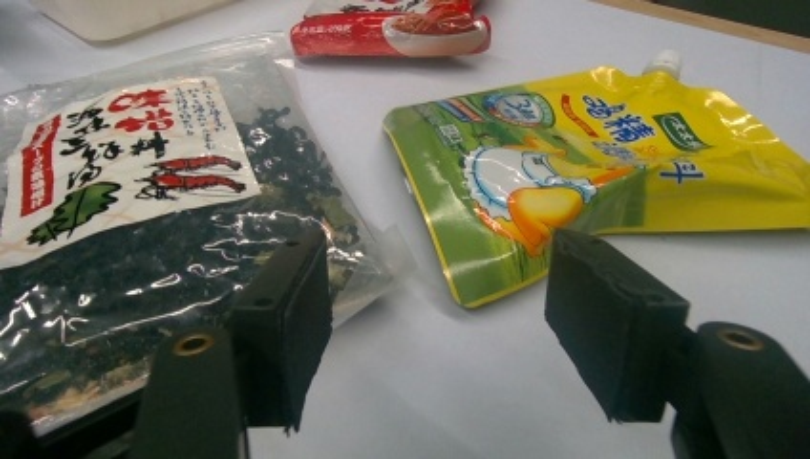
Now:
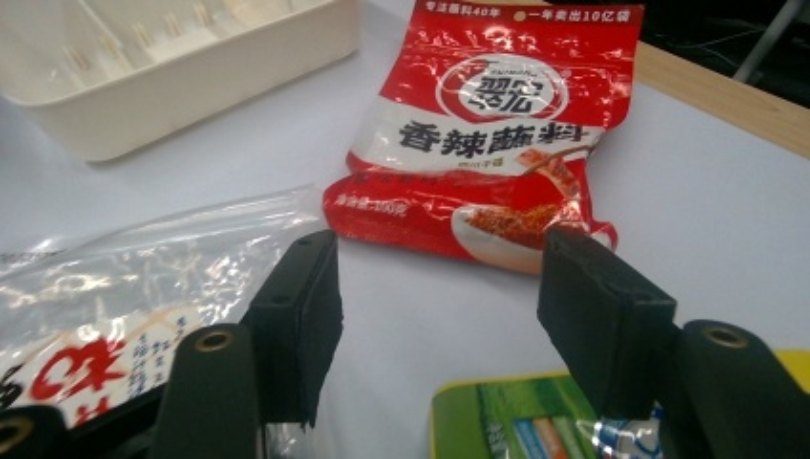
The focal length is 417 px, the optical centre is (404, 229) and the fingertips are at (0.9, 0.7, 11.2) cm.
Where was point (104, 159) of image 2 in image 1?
[108, 39]
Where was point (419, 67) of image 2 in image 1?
out of view
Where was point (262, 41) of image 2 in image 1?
out of view
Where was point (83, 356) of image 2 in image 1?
[139, 96]
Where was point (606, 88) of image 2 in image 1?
out of view
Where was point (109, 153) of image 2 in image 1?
[113, 33]
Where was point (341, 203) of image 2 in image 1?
[303, 31]
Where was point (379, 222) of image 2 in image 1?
[332, 40]
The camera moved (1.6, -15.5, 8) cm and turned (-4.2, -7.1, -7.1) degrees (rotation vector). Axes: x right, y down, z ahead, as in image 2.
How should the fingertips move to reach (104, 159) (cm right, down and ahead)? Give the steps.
Match in image 1: (108, 39)
Lens distortion: small
Without the rotation = (108, 39) rotated by (4.2, 7.1, 7.1) degrees = (196, -15)
Disparity in y = -15 − 159 = -174 px
Pixels from centre = -15 − 229 = -244 px
Depth = (focal length × move down − pixels from centre × move ahead) / disparity = (417 × (-15.5) − (-244) × 8) / (-174) = (-6463.5 − (-1952)) / (-174) = -4511.5 / (-174) = 25.9 cm
Right of the camera ≈ -18.9 cm
Down from the camera ≈ -4.4 cm
Offset = (right, down, depth) − fingertips = (-18.9, -4.4, 25.9) − (0.9, 0.7, 11.2) = (-19.8, -5.1, 14.7) cm
Between the fingers? no
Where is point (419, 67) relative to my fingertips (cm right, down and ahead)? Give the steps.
Match in image 1: out of view, so can't triangulate
Depth ≈ 28.3 cm
Right of the camera = (x − centre x) × depth / focal length = (419 − 404) × 28.3 / 417 = 1.0 cm
Down from the camera = (y − centre y) × depth / focal length = (67 − 229) × 28.3 / 417 = -11.0 cm
Offset = (right, down, depth) − fingertips = (1.0, -11.0, 28.3) − (0.9, 0.7, 11.2) = (0.1, -11.7, 17.1) cm
Between the fingers? no
